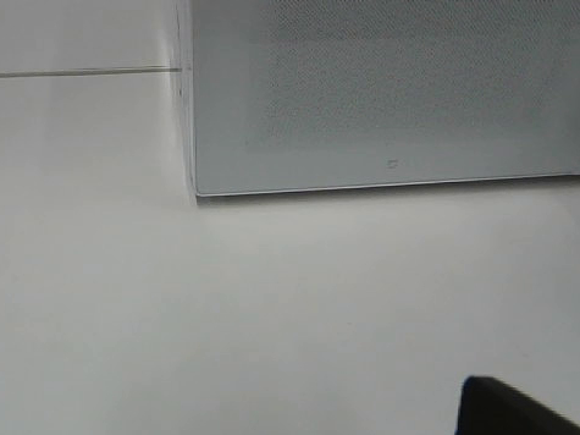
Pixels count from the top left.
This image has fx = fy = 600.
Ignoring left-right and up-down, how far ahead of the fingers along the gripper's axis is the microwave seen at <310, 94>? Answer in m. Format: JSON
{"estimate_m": 0.343}
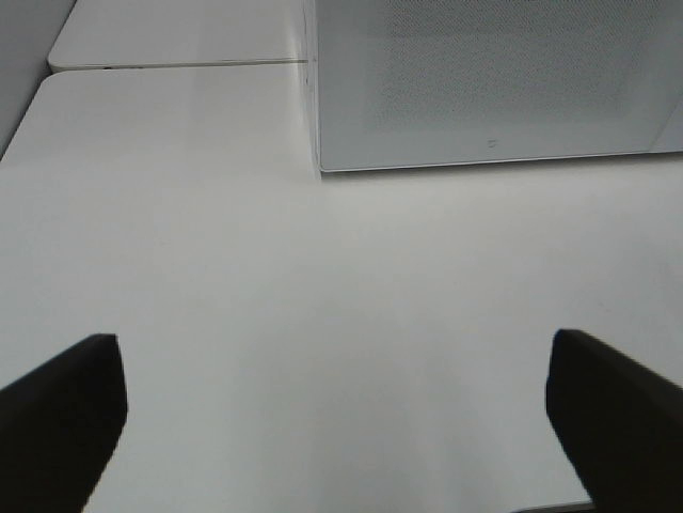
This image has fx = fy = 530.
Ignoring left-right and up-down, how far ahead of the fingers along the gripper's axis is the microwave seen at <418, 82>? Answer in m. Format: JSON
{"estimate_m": 0.343}
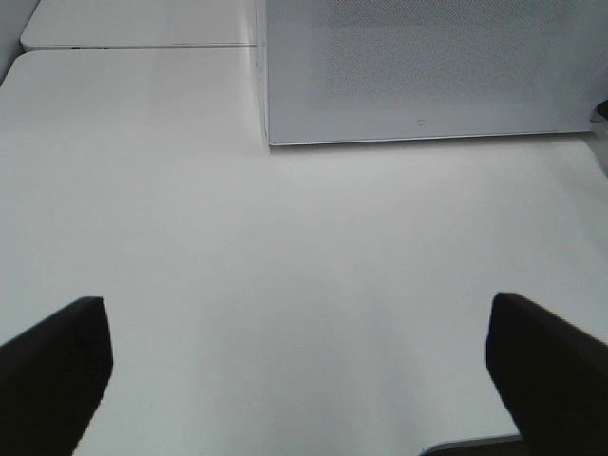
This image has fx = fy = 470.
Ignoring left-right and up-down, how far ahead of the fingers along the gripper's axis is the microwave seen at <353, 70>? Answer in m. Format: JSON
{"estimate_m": 0.350}
